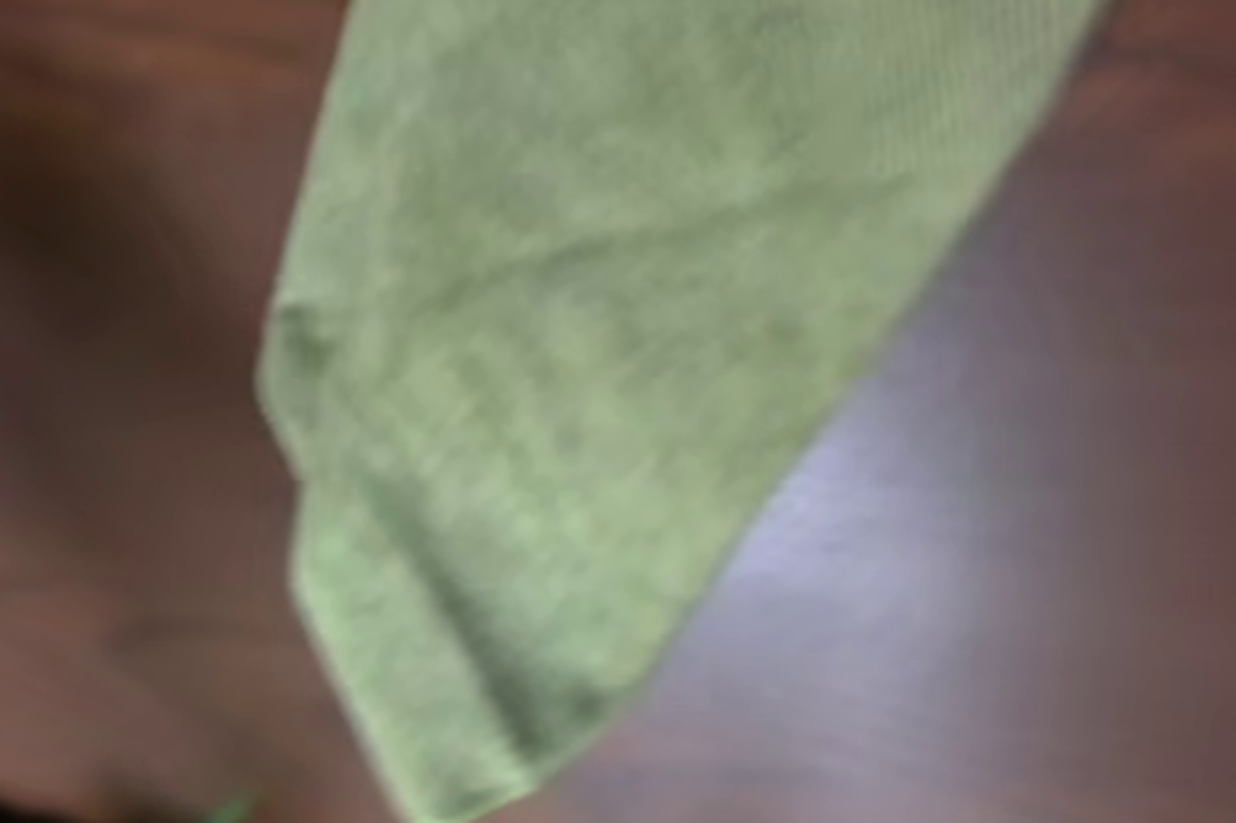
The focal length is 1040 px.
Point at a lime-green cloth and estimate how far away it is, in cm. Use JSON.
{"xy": [654, 171], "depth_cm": 20.5}
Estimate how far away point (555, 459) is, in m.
0.240
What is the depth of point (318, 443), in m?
0.254
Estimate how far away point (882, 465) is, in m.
0.235
